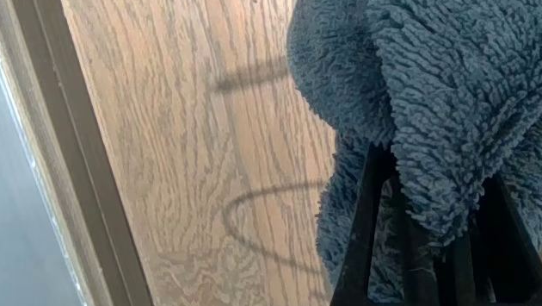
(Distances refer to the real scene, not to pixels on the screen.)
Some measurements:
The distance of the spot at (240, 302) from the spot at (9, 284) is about 21.9 cm.
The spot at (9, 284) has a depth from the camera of 44.9 cm.
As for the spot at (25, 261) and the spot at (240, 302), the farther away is the spot at (240, 302).
